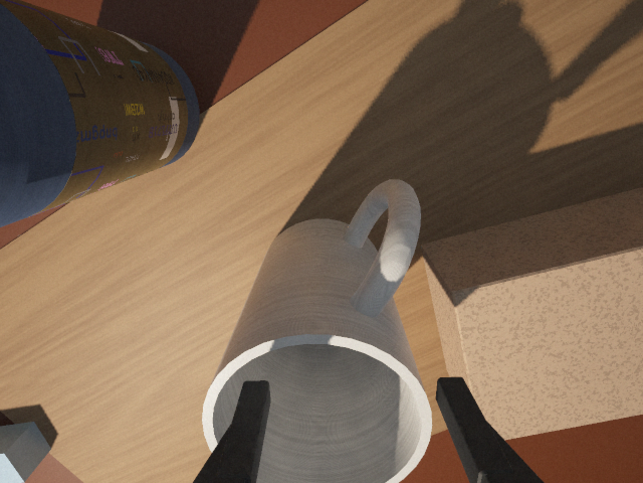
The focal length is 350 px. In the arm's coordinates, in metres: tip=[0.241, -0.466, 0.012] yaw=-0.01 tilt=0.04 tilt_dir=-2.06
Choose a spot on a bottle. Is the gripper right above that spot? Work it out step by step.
Bottle: at (82, 110)
Spot straight below the gripper: (342, 262)
Offset right in the picture: about -0.067 m
Offset up in the picture: about 0.079 m
Picture right, in the arm's axes = (cos(yaw), sin(yaw)) = (cos(-0.01), sin(-0.01)) = (1.000, -0.010)
Picture up, in the arm's axes = (-sin(yaw), cos(yaw)) = (0.010, 1.000)
Move = offset right * picture right + offset up * picture up = -0.067 * (1.000, -0.010) + 0.079 * (0.010, 1.000) = (-0.066, 0.080) m
Goal = tip + move = (0.241, -0.466) + (-0.066, 0.080) = (0.175, -0.386) m
Length of the move = sqrt((-0.066)^2 + 0.080^2) = 0.104 m
Lined up (within 0.02 m)? 0.104 >= 0.02, so no
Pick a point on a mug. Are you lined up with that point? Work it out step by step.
Mug: at (327, 385)
Spot straight below the gripper: (342, 262)
Offset right in the picture: about -0.009 m
Offset up in the picture: about -0.040 m
Picture right, in the arm's axes = (cos(yaw), sin(yaw)) = (cos(-0.01), sin(-0.01)) = (1.000, -0.010)
Picture up, in the arm's axes = (-sin(yaw), cos(yaw)) = (0.010, 1.000)
Move = offset right * picture right + offset up * picture up = -0.009 * (1.000, -0.010) + (-0.040) * (0.010, 1.000) = (-0.009, -0.040) m
Goal = tip + move = (0.241, -0.466) + (-0.009, -0.040) = (0.232, -0.506) m
Length of the move = sqrt((-0.009)^2 + (-0.040)^2) = 0.041 m
Lined up (within 0.02 m)? 0.041 >= 0.02, so no
